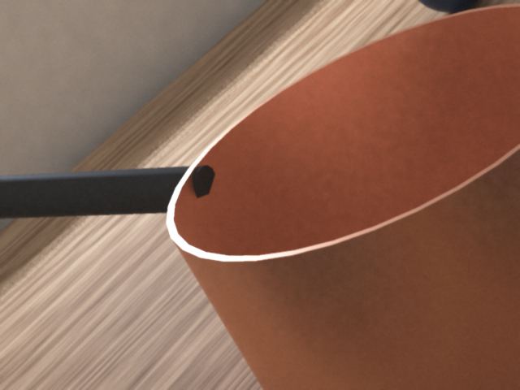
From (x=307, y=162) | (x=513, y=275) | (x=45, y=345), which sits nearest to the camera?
(x=513, y=275)

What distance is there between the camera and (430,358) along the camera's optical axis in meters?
0.571

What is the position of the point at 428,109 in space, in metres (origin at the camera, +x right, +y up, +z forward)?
(0.084, 0.043, 0.733)

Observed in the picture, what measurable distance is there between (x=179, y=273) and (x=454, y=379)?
33.4cm

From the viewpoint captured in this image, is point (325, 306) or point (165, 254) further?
point (165, 254)

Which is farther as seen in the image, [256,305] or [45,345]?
[45,345]

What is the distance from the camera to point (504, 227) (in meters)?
0.554

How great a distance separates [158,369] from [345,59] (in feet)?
0.649

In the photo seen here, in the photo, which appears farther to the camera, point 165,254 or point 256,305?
point 165,254

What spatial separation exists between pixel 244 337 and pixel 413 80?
0.179 metres

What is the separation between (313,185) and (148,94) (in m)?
0.512

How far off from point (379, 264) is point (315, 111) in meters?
0.190

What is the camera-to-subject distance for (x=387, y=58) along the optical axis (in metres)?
0.724

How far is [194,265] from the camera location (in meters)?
0.612

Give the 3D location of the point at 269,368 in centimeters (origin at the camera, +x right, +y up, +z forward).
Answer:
(0.4, -7.3, 61.8)

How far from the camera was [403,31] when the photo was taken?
0.717 m

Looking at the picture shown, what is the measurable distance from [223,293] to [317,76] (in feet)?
0.535

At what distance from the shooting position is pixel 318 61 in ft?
3.608

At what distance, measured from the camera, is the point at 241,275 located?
1.909 ft

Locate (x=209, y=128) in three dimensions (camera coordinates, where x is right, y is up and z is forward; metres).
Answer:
(-0.037, 0.048, 1.081)

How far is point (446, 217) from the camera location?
0.546 meters

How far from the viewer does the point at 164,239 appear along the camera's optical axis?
94.1 cm

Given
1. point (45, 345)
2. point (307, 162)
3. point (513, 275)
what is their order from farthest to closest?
point (45, 345) → point (307, 162) → point (513, 275)
